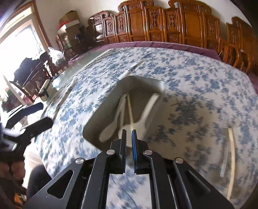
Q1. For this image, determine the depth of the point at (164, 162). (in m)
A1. 0.070 m

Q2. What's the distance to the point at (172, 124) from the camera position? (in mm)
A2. 213 mm

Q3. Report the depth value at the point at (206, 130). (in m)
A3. 0.178 m

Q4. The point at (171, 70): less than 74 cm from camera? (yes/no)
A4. yes

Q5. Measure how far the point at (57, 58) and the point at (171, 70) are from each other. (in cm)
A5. 190.4 cm

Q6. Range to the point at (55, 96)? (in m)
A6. 0.430 m

